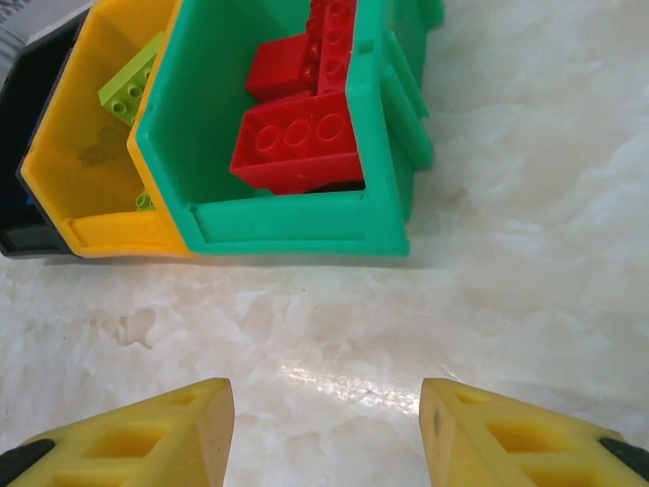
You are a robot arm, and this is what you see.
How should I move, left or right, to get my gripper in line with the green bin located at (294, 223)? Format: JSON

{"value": "left"}

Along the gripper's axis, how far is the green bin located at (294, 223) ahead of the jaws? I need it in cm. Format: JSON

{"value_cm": 9}

